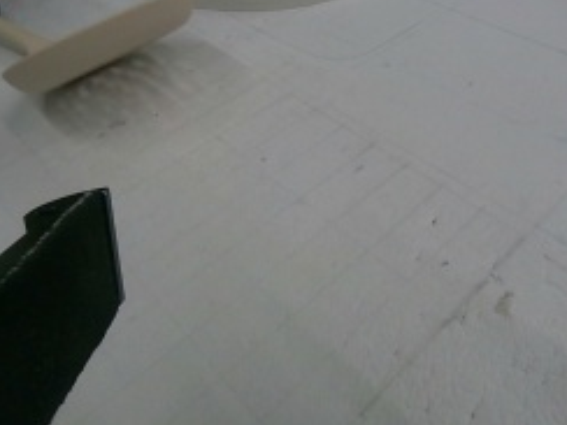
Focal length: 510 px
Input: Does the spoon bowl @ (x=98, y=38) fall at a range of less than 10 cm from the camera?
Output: No.
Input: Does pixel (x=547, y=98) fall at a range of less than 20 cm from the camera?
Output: No.
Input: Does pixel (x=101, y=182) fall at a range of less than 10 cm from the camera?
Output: No.
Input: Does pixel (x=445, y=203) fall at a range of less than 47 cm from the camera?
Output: Yes.
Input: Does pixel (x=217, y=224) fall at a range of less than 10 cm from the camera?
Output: No.
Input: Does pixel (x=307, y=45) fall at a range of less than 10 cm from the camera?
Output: No.
